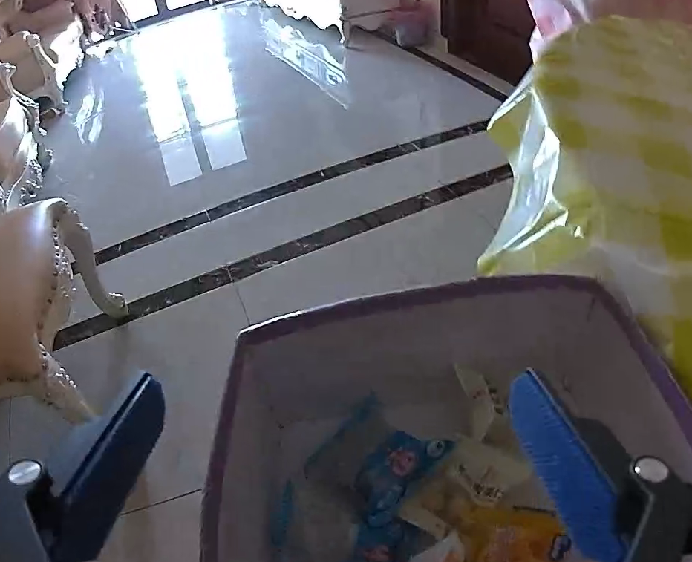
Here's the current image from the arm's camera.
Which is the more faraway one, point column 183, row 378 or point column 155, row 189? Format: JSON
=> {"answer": "point column 155, row 189"}
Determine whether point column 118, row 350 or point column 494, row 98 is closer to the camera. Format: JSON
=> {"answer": "point column 118, row 350"}
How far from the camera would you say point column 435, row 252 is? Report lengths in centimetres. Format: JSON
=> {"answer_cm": 143}
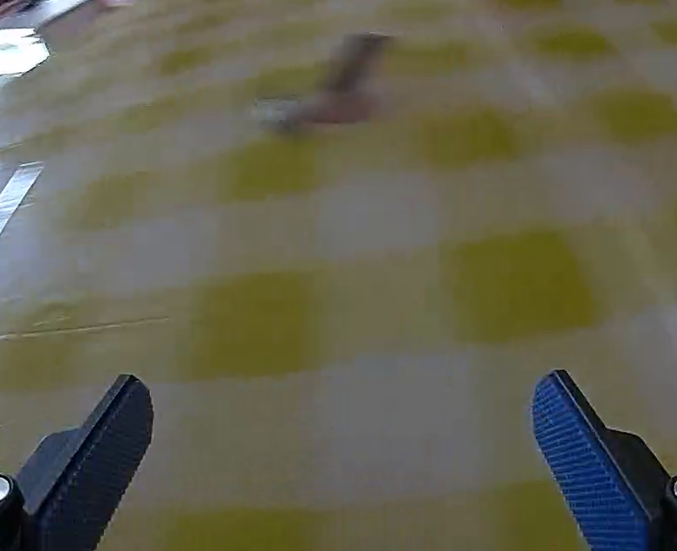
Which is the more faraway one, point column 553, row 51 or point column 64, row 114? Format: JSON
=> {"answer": "point column 64, row 114"}
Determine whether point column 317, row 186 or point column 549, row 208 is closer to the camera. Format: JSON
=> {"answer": "point column 549, row 208"}
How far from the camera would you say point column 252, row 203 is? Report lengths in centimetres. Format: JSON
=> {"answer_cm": 28}
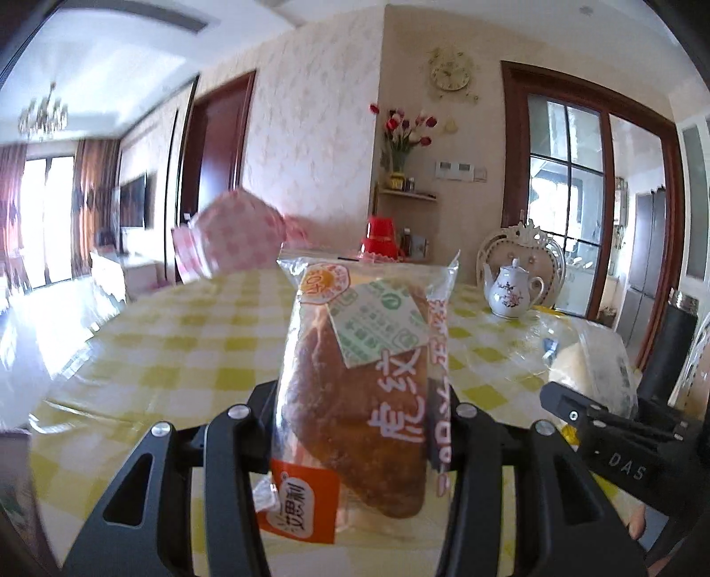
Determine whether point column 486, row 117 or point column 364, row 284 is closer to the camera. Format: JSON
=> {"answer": "point column 364, row 284"}
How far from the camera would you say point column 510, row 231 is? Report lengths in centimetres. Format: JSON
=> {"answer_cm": 138}
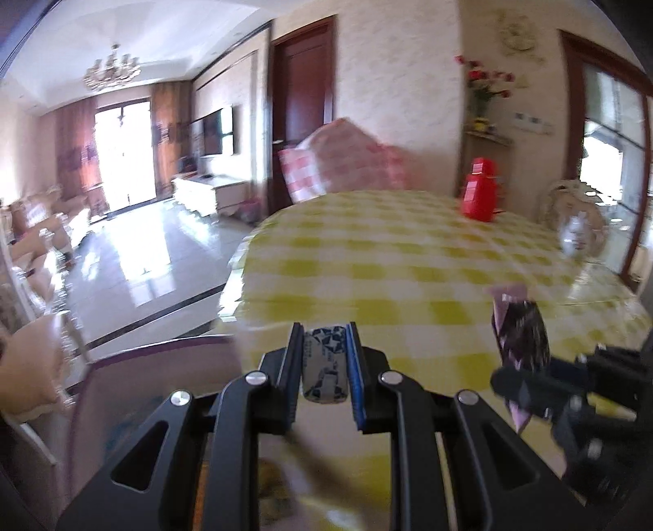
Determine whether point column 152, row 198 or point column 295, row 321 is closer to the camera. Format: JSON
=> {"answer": "point column 295, row 321"}
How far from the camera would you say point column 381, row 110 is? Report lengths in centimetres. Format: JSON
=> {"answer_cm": 147}
